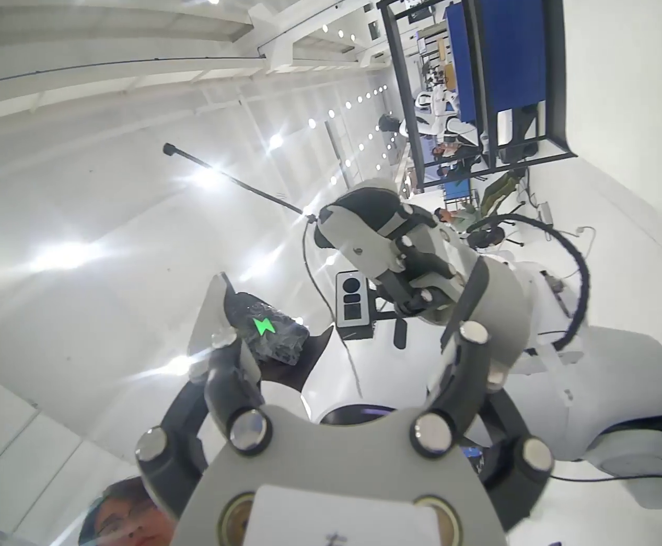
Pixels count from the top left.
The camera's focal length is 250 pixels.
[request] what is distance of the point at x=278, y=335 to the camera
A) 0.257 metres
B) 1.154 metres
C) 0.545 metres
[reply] C
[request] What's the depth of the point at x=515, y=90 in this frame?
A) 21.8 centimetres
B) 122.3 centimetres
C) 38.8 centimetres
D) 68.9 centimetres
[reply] B
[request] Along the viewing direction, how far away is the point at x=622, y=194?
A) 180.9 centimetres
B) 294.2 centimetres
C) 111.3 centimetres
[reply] C
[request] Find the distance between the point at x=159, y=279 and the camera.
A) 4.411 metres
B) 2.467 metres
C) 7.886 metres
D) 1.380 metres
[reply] A
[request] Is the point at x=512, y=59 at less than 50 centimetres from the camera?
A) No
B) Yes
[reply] A
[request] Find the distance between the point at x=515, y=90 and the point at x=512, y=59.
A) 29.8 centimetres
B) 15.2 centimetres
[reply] B
